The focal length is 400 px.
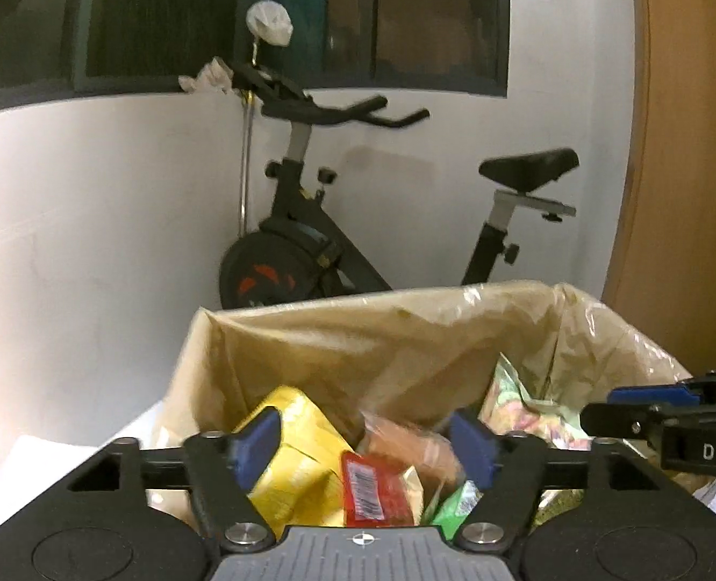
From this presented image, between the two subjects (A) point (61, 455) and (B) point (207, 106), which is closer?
(A) point (61, 455)

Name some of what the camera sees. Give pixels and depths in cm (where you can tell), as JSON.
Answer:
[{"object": "pale green bag", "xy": [529, 413], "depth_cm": 27.5}, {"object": "exercise bike", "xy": [322, 227], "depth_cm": 109.6}, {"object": "yellow pack", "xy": [298, 456], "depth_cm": 18.8}, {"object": "red wrapper", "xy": [370, 488]}]

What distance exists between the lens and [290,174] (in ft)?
3.500

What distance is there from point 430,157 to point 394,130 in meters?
0.139

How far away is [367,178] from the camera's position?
125.6 centimetres

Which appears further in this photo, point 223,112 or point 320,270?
point 223,112

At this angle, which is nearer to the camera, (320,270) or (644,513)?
(644,513)

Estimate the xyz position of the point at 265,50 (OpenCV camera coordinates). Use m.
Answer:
(-0.354, -0.919, 1.310)

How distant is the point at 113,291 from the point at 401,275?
0.890 metres

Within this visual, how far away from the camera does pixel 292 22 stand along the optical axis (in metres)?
1.316

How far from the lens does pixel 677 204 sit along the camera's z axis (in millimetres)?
450

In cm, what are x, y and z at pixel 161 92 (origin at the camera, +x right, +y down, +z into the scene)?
(-59.5, -61.0, 101.2)

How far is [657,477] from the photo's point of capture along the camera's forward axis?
0.063 m

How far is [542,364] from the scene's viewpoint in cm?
31.3

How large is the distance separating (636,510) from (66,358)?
3.746ft

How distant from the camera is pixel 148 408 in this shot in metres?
1.128

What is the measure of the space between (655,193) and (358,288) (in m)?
0.784

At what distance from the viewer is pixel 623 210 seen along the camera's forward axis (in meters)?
0.537
